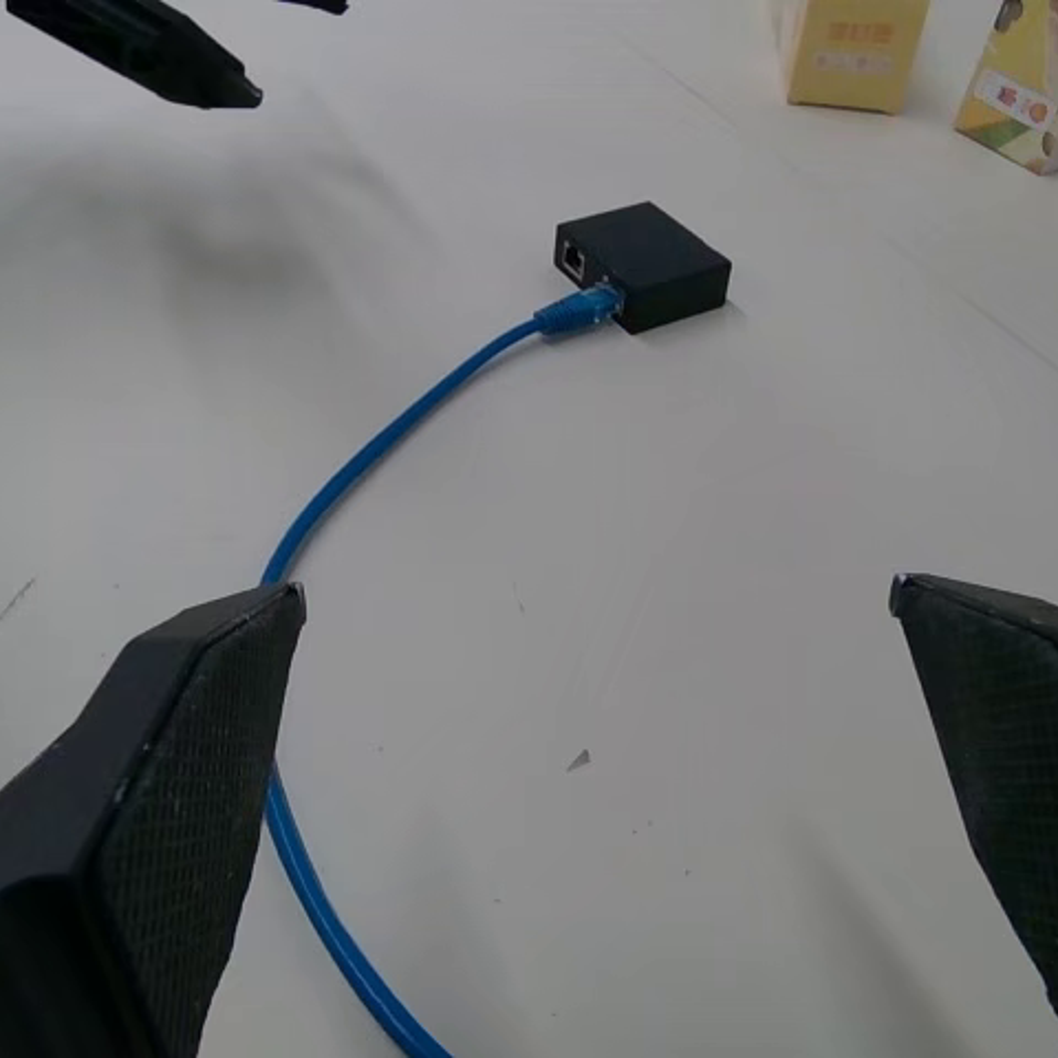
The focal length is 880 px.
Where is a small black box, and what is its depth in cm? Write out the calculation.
Pixel: (635, 252)
Endpoints: (592, 217), (697, 314)
Size in pixels = sqrt((697 - 592)^2 + (314 - 217)^2) = 143 px
Actual size: about 5.7 cm
Distance = focal length * actual size / size in pixels = 880 * 5.7 / 143 = 35.1 cm
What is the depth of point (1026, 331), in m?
0.335
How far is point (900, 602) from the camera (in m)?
0.104
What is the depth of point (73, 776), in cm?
6.2
